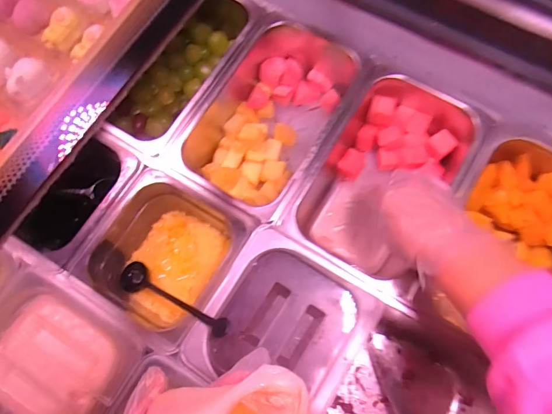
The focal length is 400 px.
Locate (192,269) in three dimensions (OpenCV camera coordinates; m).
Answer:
(-0.110, 0.083, 0.526)

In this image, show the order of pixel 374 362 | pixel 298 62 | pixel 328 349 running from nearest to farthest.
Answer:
1. pixel 328 349
2. pixel 374 362
3. pixel 298 62

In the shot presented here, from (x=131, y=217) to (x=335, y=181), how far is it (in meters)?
0.275

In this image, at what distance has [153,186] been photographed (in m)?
0.485

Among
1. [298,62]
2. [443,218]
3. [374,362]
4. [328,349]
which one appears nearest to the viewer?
[443,218]

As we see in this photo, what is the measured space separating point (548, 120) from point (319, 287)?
13.66 inches

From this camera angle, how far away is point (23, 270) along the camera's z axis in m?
0.446

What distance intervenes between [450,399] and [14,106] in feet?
2.111

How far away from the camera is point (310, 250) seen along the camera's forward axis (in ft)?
1.474

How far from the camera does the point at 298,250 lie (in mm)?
445

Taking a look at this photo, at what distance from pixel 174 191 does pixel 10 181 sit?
19.5 centimetres

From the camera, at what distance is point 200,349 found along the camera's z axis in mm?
417

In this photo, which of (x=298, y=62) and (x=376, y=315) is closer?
(x=376, y=315)

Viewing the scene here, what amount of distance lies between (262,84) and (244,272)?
0.280m

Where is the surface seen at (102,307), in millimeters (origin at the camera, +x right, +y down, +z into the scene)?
(-195, 113, 444)

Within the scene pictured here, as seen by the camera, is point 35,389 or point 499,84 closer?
point 35,389

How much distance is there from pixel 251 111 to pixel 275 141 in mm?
58

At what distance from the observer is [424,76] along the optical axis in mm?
525

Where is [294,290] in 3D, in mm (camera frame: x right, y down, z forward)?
(20, 91, 436)

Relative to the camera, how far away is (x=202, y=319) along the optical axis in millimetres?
417

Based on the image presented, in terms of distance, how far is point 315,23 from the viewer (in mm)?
548

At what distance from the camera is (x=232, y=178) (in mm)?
530
